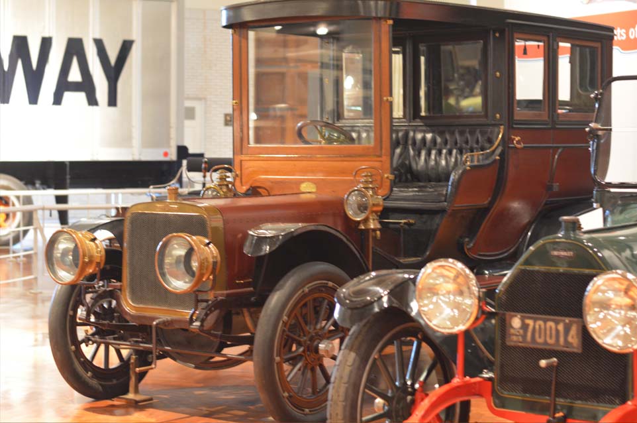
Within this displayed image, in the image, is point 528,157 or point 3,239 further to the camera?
point 3,239

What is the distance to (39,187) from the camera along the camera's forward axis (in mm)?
20641

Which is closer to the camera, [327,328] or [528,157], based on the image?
[327,328]

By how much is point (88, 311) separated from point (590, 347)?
3449mm

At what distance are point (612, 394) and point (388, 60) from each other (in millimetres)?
3791

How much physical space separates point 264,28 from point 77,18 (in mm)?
11457

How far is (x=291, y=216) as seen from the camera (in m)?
8.04

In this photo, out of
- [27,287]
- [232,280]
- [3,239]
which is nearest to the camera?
[232,280]

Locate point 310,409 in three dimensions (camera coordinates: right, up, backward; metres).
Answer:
(-0.03, -0.89, -7.47)

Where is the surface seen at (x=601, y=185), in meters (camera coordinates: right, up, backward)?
(1.39, 0.12, -8.17)

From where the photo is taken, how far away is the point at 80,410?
8.07 meters

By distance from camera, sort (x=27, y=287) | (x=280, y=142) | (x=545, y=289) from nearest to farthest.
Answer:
(x=545, y=289) → (x=280, y=142) → (x=27, y=287)

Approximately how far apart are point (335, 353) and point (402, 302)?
6.42 ft

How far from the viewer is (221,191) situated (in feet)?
30.0

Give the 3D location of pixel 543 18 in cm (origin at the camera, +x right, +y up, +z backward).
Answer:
(134, 115, -992)

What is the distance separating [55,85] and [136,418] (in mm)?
12815

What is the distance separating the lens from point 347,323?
5738 mm

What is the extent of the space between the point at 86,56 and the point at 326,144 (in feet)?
38.2

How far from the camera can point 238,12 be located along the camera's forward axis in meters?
9.10

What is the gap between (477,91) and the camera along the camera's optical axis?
10.0 meters

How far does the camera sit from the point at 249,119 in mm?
9327

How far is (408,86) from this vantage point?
10623 mm

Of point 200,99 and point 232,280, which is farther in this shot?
point 200,99
